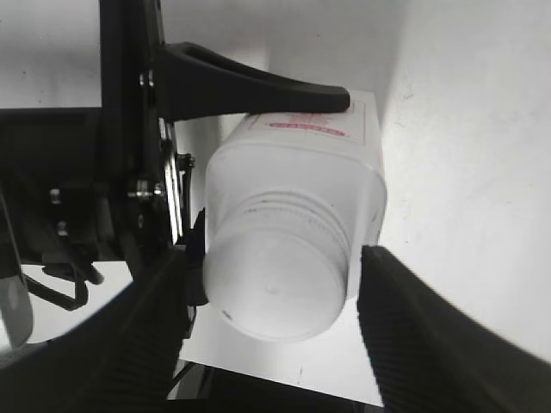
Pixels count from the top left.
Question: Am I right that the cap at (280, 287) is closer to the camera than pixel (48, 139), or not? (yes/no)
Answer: yes

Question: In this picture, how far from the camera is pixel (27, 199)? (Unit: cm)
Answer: roughly 15.4cm

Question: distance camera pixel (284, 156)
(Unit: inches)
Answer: roughly 5.2in

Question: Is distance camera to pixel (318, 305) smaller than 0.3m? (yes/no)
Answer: yes

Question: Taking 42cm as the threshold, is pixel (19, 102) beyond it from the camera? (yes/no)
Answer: no

